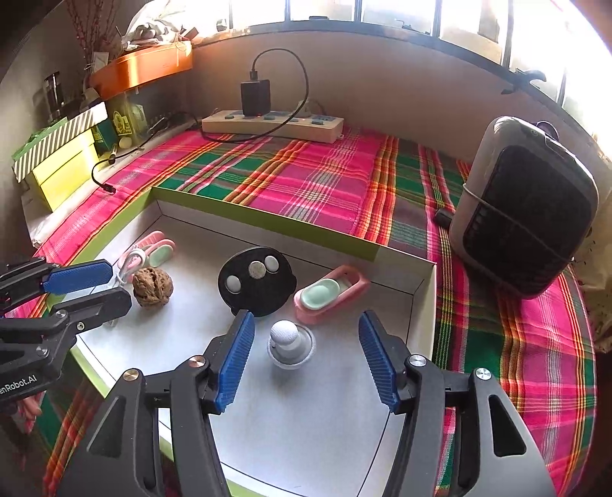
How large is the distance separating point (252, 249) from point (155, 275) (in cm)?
6.7

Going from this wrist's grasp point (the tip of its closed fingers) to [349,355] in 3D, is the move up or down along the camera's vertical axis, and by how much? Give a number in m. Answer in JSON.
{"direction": "down", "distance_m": 0.021}

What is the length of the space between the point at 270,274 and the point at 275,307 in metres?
0.020

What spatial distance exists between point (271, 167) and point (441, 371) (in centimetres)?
26.4

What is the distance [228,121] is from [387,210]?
31.8 cm

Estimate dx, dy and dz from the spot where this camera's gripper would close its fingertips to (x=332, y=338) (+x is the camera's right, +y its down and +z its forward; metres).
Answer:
(0.016, 0.012, 0.004)

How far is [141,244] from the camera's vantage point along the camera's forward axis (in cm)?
15.7

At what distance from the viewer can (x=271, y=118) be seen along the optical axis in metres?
0.338

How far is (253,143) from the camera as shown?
327 mm

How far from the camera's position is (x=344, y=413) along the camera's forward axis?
0.104 m

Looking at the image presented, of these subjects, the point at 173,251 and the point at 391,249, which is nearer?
the point at 391,249

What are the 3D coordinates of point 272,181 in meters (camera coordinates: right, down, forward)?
(-0.034, -0.083, 0.247)

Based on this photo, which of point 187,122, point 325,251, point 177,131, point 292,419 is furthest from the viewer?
point 187,122

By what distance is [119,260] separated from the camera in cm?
14.4

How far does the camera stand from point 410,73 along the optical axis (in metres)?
0.284

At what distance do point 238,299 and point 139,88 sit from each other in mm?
501

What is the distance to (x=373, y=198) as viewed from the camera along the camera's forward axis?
231 millimetres

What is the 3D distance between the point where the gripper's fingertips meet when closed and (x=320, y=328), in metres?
0.014

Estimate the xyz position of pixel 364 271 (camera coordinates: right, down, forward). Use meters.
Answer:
(0.041, 0.010, 0.155)

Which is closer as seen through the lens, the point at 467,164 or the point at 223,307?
the point at 223,307

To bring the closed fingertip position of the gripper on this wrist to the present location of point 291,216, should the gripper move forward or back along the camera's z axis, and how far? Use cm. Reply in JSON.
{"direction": "forward", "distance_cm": 7.7}

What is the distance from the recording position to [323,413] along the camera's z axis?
0.340ft

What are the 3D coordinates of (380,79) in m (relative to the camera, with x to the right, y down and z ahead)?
(0.137, -0.316, 0.315)

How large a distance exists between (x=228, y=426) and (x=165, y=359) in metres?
0.058

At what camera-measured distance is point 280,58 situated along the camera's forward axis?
341 mm

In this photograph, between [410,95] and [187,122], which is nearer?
[410,95]

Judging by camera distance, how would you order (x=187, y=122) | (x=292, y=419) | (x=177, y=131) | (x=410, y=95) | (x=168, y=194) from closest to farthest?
1. (x=292, y=419)
2. (x=168, y=194)
3. (x=410, y=95)
4. (x=177, y=131)
5. (x=187, y=122)
